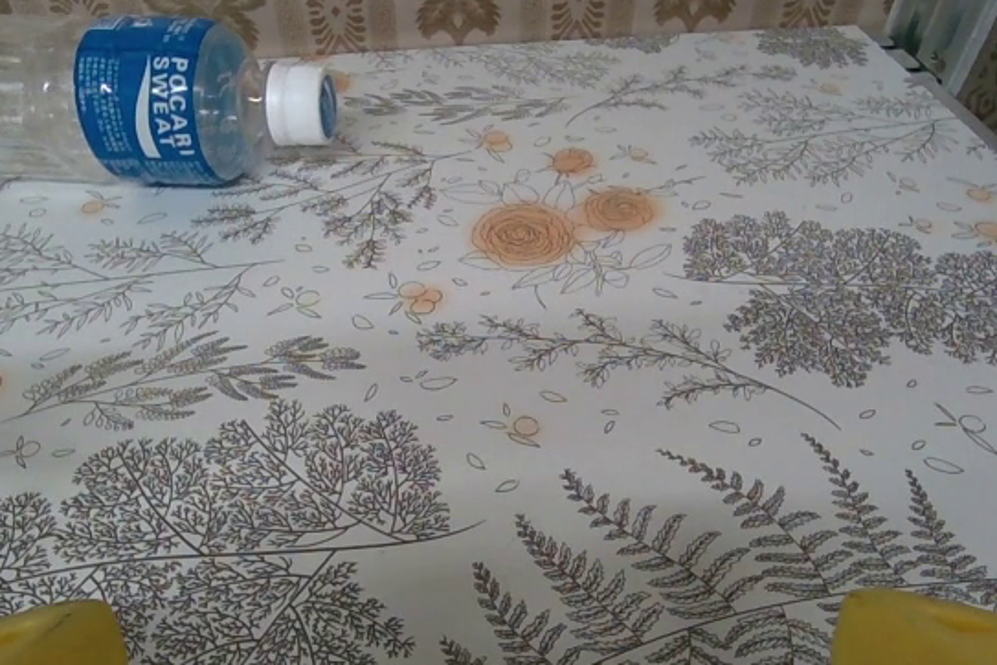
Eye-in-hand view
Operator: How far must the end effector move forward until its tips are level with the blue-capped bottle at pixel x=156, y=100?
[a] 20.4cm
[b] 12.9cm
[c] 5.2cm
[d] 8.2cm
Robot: a
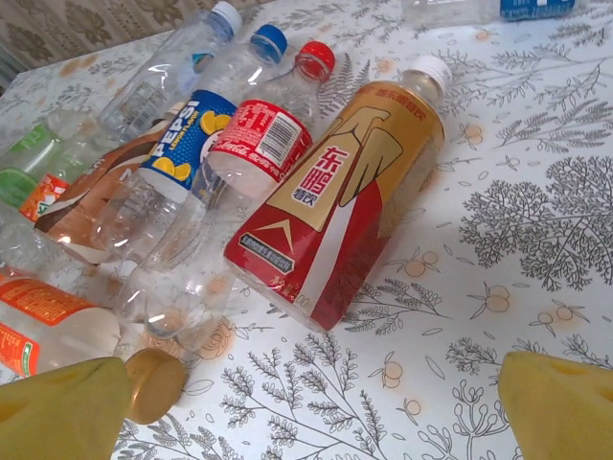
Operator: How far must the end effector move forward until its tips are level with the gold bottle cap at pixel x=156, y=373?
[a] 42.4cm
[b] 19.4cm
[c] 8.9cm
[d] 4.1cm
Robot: c
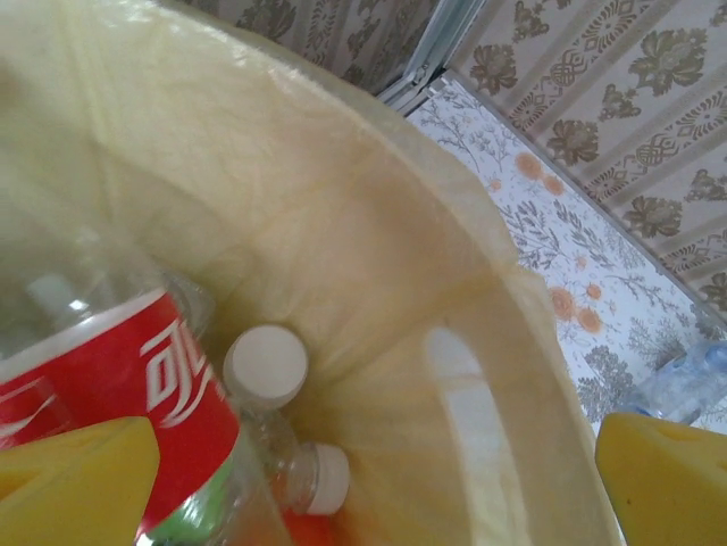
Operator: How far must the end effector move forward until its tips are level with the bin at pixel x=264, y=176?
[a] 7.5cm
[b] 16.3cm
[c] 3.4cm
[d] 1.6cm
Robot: a
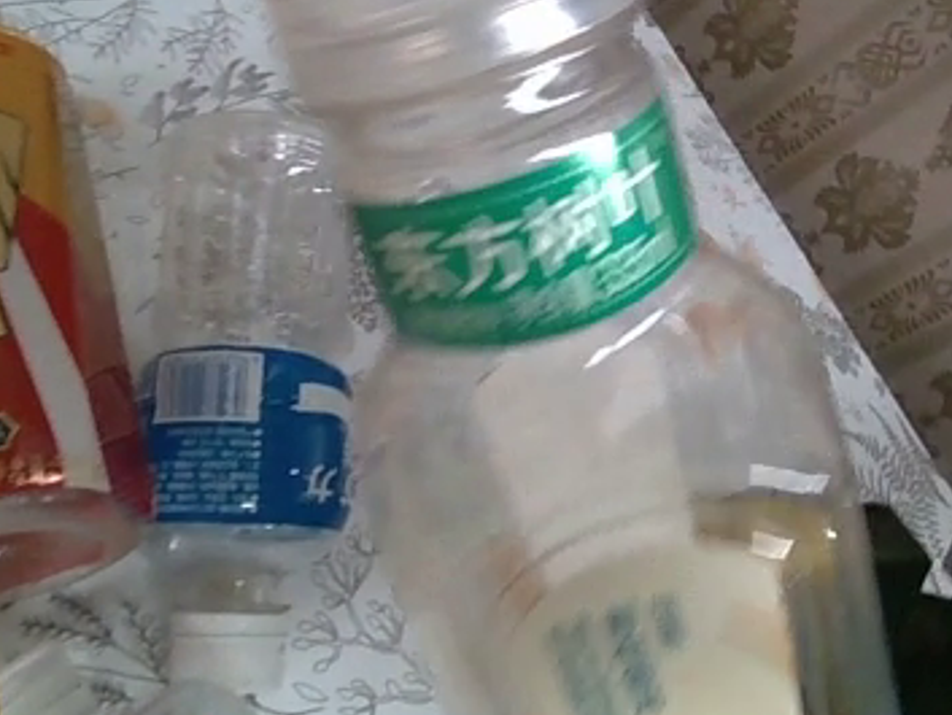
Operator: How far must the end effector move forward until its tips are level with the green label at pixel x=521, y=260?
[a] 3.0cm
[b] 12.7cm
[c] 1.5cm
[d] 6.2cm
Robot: a
